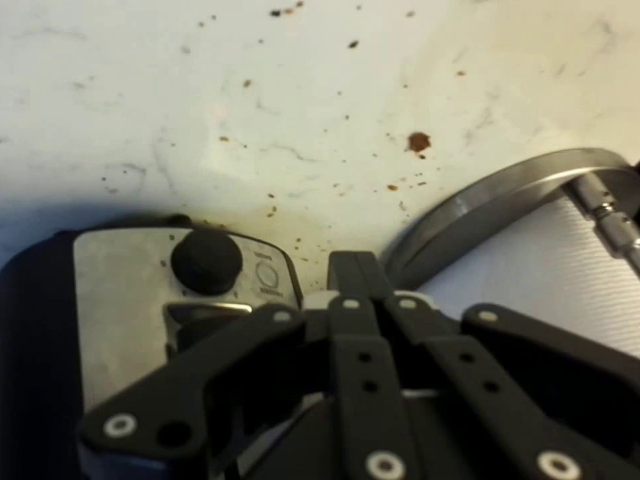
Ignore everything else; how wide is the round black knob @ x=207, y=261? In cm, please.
2.8 centimeters wide.
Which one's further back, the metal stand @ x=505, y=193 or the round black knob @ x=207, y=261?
The metal stand is deeper.
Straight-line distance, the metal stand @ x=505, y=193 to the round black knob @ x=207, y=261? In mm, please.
~174 millimeters
